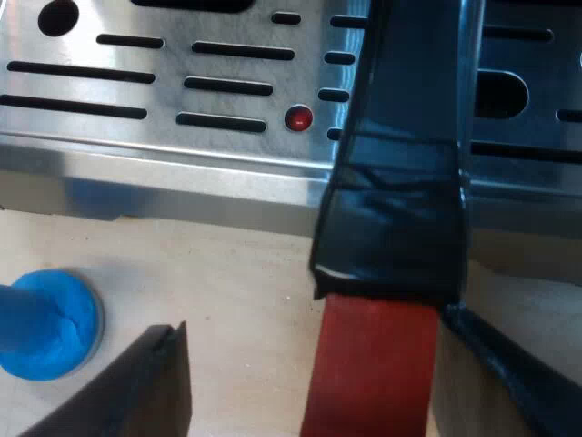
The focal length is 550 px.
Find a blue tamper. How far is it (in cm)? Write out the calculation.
Pixel: (45, 323)
Edge pixels: (50, 269), (50, 380)
Apparent size = 380 - 269 = 111 px
Actual size ≈ 5.0 cm
Depth = focal length × actual size / apparent size = 550 × 5.0 / 111 = 24.8 cm
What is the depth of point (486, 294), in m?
0.247
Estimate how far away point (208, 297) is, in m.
0.262
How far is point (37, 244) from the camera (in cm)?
27.9
